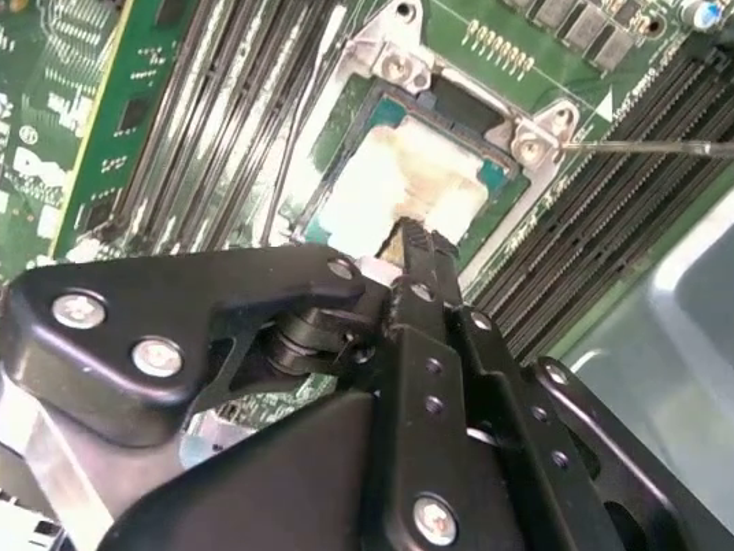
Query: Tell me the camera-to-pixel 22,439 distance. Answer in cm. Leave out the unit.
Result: 7
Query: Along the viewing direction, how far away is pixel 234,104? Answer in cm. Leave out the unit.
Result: 16
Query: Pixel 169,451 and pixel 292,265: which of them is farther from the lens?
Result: pixel 292,265
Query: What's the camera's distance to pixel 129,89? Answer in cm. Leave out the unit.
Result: 14
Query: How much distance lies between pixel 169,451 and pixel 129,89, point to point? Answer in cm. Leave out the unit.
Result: 10
